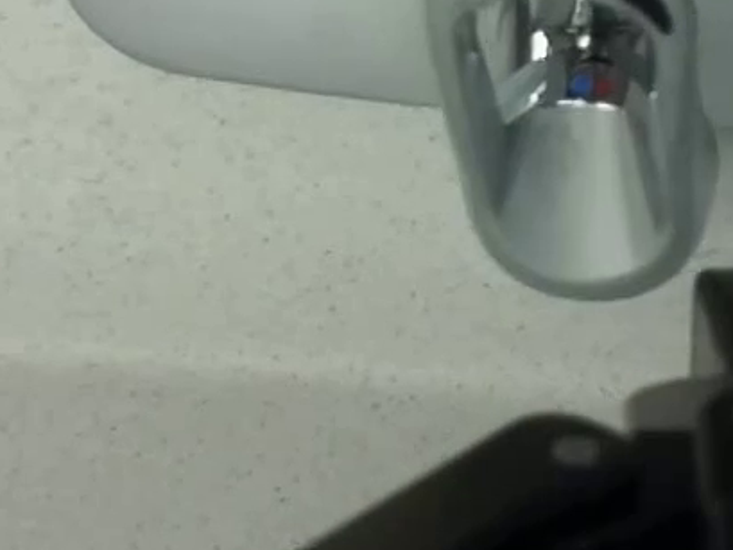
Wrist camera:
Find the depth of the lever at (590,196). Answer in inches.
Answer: Its depth is about 9 in.
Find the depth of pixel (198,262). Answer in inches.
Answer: Its depth is about 15 in.
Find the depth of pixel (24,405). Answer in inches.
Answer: Its depth is about 16 in.
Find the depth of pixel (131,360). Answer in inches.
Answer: Its depth is about 16 in.
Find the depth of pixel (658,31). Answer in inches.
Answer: Its depth is about 8 in.
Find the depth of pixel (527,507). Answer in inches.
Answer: Its depth is about 4 in.
